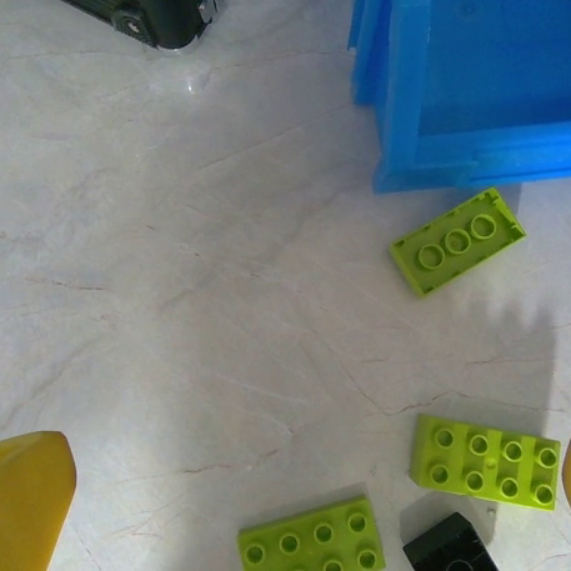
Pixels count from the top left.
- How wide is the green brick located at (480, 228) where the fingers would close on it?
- 3.0 cm.
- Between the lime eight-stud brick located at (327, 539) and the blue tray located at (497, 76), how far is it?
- 25.8 cm.
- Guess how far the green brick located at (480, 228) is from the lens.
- 25.5 cm.
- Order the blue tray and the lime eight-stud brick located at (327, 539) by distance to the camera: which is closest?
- The lime eight-stud brick.
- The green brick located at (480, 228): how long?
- 6.6 cm.
